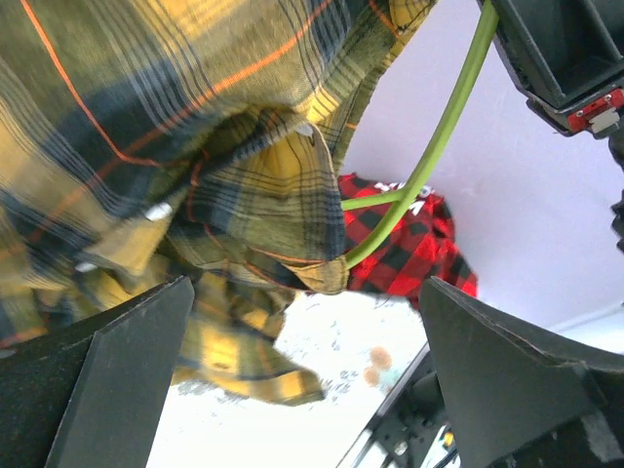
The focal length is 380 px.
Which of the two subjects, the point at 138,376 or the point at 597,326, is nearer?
the point at 138,376

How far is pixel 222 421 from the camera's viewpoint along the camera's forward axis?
0.41 meters

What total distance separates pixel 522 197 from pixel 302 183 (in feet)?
1.99

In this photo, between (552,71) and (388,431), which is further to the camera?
(388,431)

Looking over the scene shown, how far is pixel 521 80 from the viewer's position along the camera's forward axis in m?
0.17

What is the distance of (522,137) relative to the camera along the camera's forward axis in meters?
0.64

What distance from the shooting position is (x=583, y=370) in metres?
0.06

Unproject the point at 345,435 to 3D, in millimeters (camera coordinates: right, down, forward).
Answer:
(38, 240, 460)

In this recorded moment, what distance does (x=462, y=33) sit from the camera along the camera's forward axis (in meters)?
0.63

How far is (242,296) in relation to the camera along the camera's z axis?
16.05 inches

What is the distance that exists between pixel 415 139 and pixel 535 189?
0.761ft

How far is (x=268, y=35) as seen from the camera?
0.14 m

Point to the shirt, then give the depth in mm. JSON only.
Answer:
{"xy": [147, 117], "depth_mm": 161}

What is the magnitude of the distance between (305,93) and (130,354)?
120 mm

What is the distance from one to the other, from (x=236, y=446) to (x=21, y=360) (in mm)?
382

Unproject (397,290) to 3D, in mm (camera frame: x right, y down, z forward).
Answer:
(137, 84, 629)

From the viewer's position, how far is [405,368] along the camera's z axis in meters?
0.57

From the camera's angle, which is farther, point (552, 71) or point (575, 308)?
point (575, 308)
